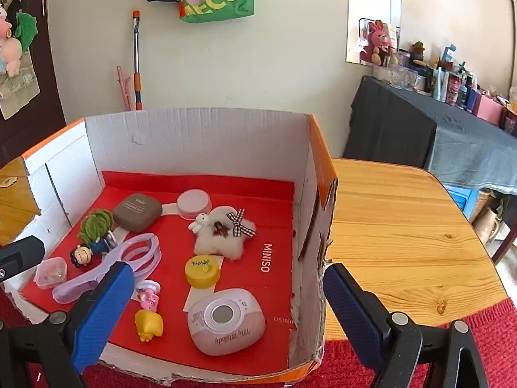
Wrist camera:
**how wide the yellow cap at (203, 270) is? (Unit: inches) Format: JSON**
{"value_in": 1.2}

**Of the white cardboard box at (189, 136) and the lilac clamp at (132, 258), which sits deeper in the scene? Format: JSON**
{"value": "white cardboard box"}

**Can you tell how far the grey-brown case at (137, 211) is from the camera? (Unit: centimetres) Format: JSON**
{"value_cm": 25.8}

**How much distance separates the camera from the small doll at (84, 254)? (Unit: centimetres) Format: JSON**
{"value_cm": 20.8}

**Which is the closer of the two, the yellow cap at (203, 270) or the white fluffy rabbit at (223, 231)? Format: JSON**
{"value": "yellow cap"}

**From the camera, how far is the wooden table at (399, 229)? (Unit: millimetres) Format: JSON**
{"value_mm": 248}

